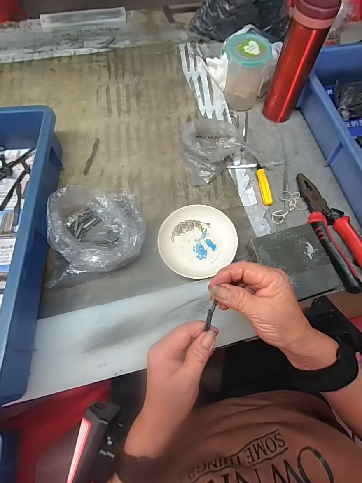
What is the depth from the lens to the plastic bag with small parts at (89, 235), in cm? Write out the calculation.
Edge pixels: (130, 192), (49, 287)
Physical size parallel to the image plane ≈ 18.3 cm
Size in pixels = sqrt((130 - 49)^2 + (287 - 192)^2) = 125 px
Focal length ≈ 250 px
Distance from the camera = focal length * physical size / size in pixels = 250 * 18.3 / 125 = 36.6 cm
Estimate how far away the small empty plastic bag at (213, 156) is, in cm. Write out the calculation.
Edge pixels: (204, 118), (204, 185)
Physical size parallel to the image plane ≈ 12.1 cm
Size in pixels = 185 - 118 = 67 px
Distance from the camera = focal length * physical size / size in pixels = 250 * 12.1 / 67 = 45.1 cm
